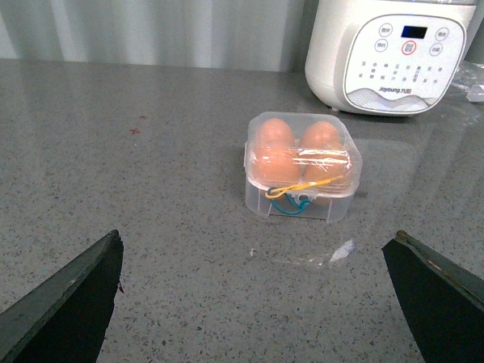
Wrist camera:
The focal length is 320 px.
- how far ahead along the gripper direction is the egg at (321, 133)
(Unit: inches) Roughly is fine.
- 8 in
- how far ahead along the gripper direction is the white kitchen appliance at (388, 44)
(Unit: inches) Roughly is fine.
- 14 in
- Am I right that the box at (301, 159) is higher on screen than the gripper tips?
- Yep
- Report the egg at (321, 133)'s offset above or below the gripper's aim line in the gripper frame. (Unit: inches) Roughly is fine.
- 2 in down
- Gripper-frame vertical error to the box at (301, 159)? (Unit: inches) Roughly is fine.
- 2 in down
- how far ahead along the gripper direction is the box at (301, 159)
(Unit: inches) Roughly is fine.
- 6 in
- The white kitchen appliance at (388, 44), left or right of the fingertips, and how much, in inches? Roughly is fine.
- 8 in to the right
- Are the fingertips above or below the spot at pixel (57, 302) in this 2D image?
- Above
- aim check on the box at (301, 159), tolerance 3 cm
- Nope
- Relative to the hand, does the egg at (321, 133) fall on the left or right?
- Right
